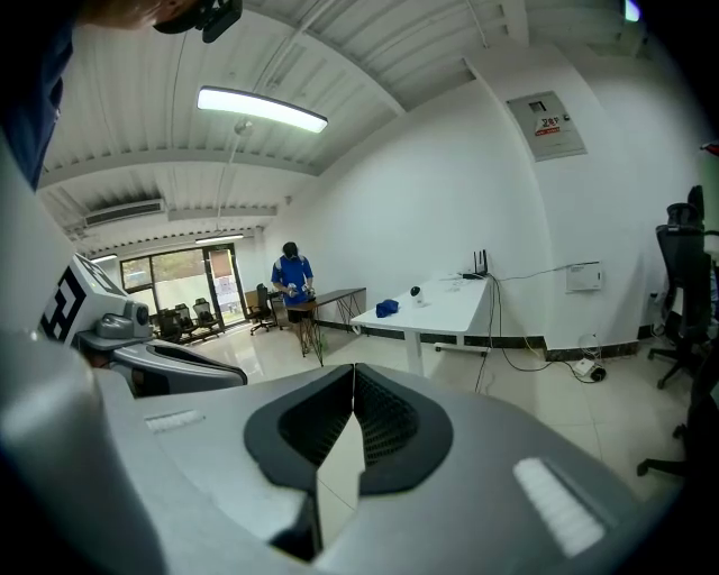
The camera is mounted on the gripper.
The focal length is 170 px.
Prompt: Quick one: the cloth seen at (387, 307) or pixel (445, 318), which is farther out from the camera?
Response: The cloth seen at (387, 307)

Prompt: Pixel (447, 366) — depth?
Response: 130.9 centimeters

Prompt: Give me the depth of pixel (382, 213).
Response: 188.6 centimeters

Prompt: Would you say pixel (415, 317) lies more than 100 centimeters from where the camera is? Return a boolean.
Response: False

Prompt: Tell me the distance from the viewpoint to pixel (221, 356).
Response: 235.6 centimeters

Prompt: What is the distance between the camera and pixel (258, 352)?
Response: 241.8 centimeters

